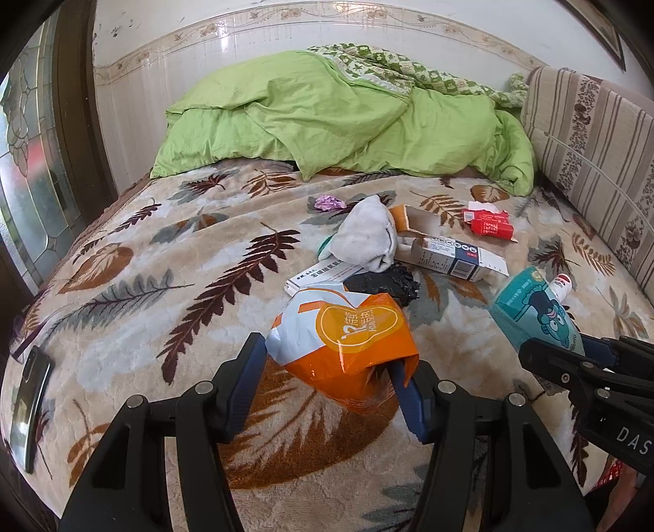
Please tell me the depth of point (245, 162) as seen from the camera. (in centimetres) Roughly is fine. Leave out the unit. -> 54
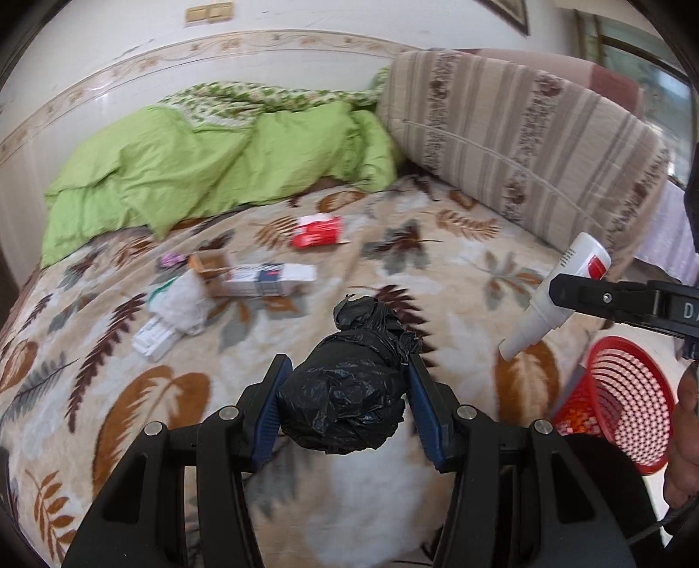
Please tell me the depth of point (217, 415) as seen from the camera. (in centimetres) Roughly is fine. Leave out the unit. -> 7
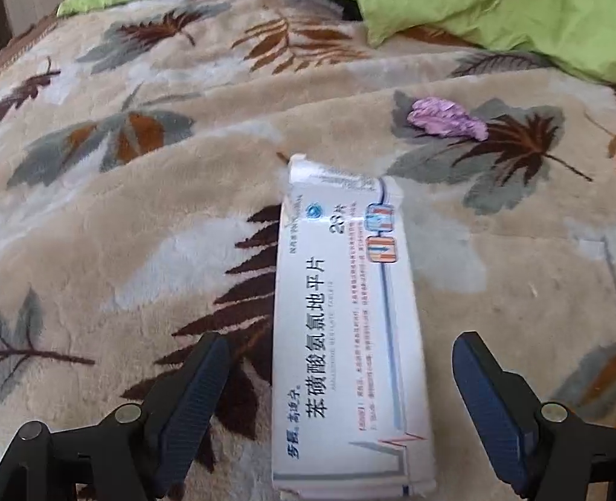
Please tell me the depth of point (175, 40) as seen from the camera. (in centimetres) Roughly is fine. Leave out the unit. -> 29
